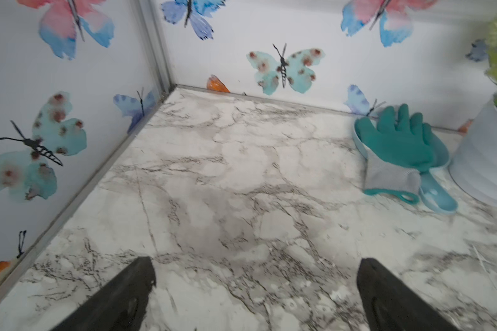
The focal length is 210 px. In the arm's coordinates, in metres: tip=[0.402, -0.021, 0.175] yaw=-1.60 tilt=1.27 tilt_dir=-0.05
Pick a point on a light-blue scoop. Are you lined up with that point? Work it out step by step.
Light-blue scoop: pixel (436, 195)
Going straight down, the gripper lands at: (243, 329)
Gap right in the image ~ 0.239 m
Gap up in the image ~ 0.118 m
Image right, in the arm's axes = (cos(yaw), sin(yaw)) = (cos(-1.60), sin(-1.60)) = (-0.029, -1.000)
Image up, in the arm's axes = (-sin(yaw), cos(yaw)) = (1.000, -0.029)
Move = gap right * image right + gap up * image up = 0.239 * (-0.029, -1.000) + 0.118 * (1.000, -0.029) = (0.111, -0.242) m
Goal = tip + move = (0.402, -0.021) + (0.111, -0.242) = (0.513, -0.263) m
Distance to move = sqrt(0.111**2 + (-0.242)**2) = 0.266 m
Lined up (within 0.02 m)? 0.266 >= 0.02, so no
